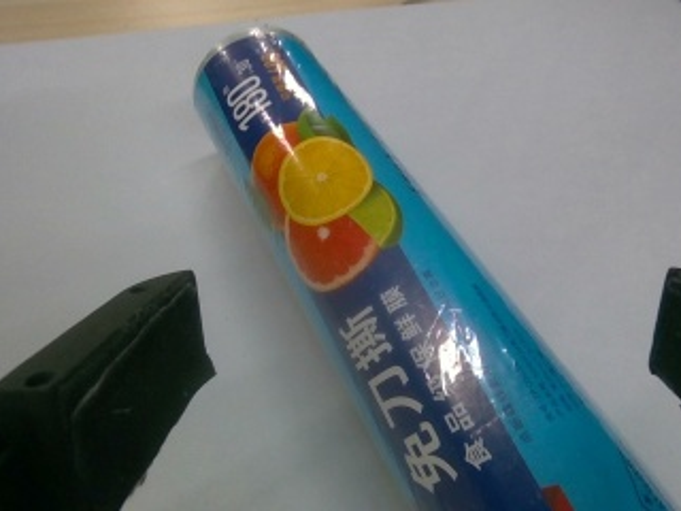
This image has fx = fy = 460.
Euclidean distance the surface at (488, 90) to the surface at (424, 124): 6 cm
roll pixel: (375, 277)
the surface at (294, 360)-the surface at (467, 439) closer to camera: the surface at (467, 439)
